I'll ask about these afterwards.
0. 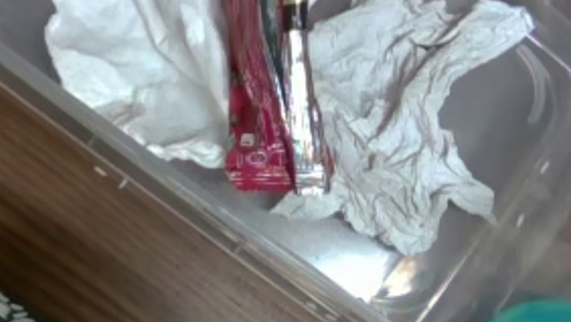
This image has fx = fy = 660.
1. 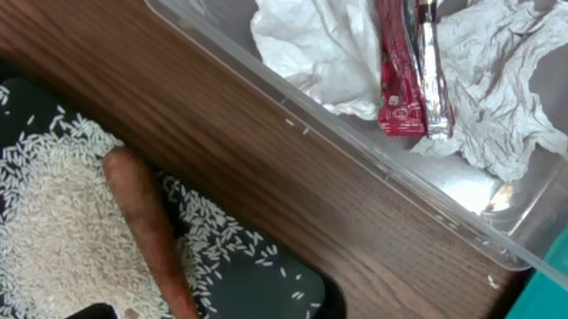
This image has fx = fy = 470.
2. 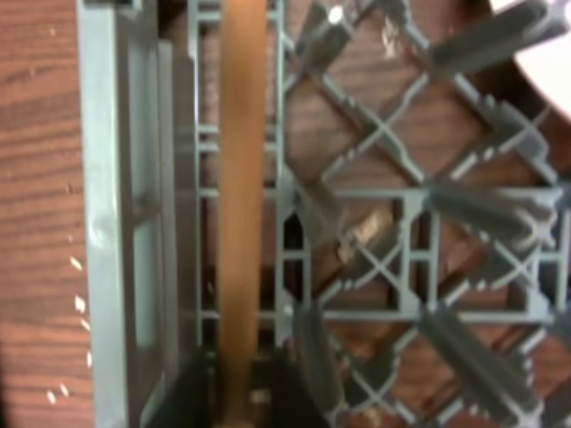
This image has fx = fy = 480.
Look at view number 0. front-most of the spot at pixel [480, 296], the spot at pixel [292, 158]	spot at pixel [292, 158]
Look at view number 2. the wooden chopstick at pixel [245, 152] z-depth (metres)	0.082
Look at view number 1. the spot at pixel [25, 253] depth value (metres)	0.314
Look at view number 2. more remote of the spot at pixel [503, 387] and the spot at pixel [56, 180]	spot at pixel [56, 180]
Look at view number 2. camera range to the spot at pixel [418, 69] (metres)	0.204
